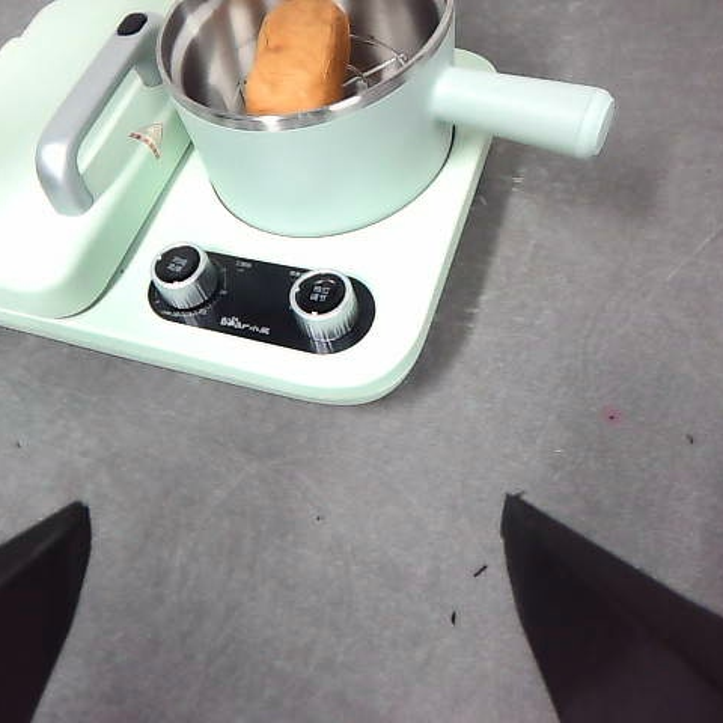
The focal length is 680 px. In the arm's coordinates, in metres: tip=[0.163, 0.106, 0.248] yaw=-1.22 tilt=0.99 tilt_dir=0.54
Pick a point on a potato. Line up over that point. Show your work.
Potato: at (295, 56)
Going straight down, the gripper lands at: (437, 703)
Gap right in the picture ≈ -0.025 m
Gap up in the picture ≈ 0.283 m
Picture right, in the arm's axes = (cos(yaw), sin(yaw)) = (cos(-1.22), sin(-1.22)) = (0.344, -0.939)
Picture up, in the arm's axes = (-sin(yaw), cos(yaw)) = (0.939, 0.344)
Move = gap right × picture right + gap up × picture up = -0.025 × (0.344, -0.939) + 0.283 × (0.939, 0.344) = (0.257, 0.121) m
Goal = tip + move = (0.163, 0.106) + (0.257, 0.121) = (0.420, 0.227) m
Distance to move = √(0.257² + 0.121²) = 0.284 m
Lined up to begin with (within 0.02 m)? 0.284 ≥ 0.02, so no
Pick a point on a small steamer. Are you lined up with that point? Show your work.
Small steamer: at (314, 152)
Going straight down, the gripper lands at: (437, 703)
Gap right in the picture ≈ -0.021 m
Gap up in the picture ≈ 0.228 m
Picture right, in the arm's axes = (cos(yaw), sin(yaw)) = (cos(-1.22), sin(-1.22)) = (0.344, -0.939)
Picture up, in the arm's axes = (-sin(yaw), cos(yaw)) = (0.939, 0.344)
Move = gap right × picture right + gap up × picture up = -0.021 × (0.344, -0.939) + 0.228 × (0.939, 0.344) = (0.207, 0.098) m
Goal = tip + move = (0.163, 0.106) + (0.207, 0.098) = (0.370, 0.204) m
Distance to move = √(0.207² + 0.098²) = 0.229 m
Lined up (within 0.02 m)? 0.229 ≥ 0.02, so no
